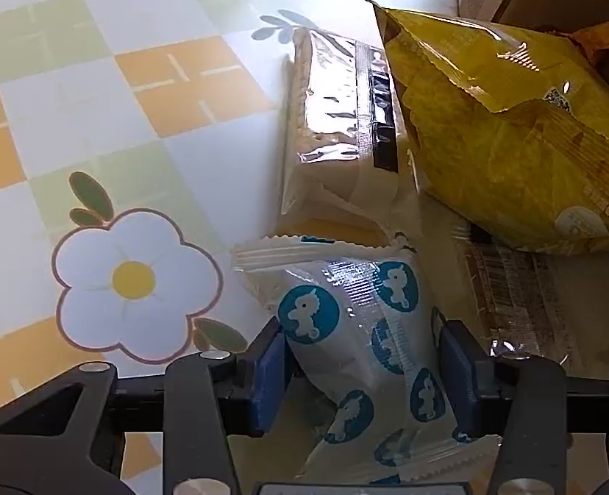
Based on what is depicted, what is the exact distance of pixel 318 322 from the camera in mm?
125

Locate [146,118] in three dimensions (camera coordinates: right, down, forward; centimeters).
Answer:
(-5.7, -4.5, 18.8)

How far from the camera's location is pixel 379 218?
17.8cm

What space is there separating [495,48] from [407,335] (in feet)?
0.312

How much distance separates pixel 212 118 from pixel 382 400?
120 millimetres

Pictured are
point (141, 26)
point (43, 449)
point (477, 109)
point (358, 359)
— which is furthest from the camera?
point (141, 26)

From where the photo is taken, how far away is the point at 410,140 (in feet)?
0.604

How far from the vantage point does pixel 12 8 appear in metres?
0.203

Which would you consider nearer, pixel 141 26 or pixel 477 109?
pixel 477 109

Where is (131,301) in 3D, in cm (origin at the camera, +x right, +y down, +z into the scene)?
(-4.9, 1.6, 15.1)

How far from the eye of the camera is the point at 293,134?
0.183m

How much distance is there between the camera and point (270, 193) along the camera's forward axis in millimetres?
184

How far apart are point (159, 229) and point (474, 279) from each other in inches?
4.17

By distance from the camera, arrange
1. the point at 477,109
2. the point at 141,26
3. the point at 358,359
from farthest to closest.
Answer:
the point at 141,26 > the point at 477,109 > the point at 358,359

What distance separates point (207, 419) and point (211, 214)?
3.96 inches

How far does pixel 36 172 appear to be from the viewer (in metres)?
0.164

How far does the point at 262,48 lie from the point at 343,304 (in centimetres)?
14.1

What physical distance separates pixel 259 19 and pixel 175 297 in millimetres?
144

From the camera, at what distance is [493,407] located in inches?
3.70

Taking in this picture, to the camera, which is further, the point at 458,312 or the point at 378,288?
the point at 458,312

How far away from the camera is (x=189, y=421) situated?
0.265 feet

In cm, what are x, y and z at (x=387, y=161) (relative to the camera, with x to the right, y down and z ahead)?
(2.7, -2.8, 17.9)

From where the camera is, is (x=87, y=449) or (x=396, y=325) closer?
(x=87, y=449)
